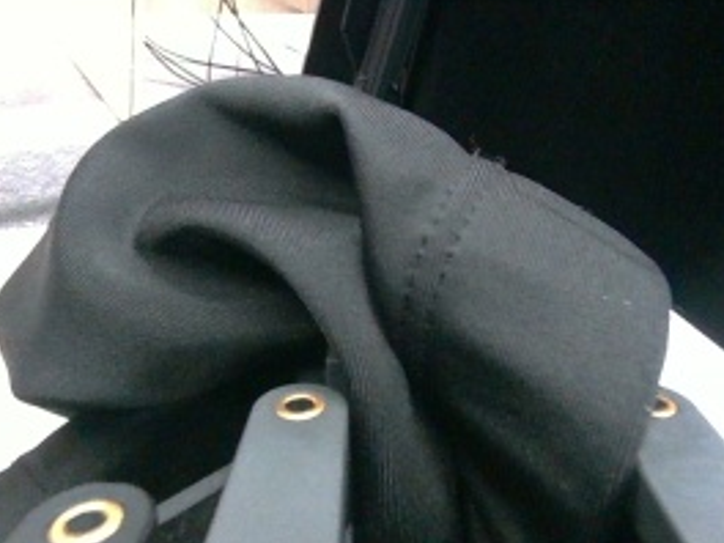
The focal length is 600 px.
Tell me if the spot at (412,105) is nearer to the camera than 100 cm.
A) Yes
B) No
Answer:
B
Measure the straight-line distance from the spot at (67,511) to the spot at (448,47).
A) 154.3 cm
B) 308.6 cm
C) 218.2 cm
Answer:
A
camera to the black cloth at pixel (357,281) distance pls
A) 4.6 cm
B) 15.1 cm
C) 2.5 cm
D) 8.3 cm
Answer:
D
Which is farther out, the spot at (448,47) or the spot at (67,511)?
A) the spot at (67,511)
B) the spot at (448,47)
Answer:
B
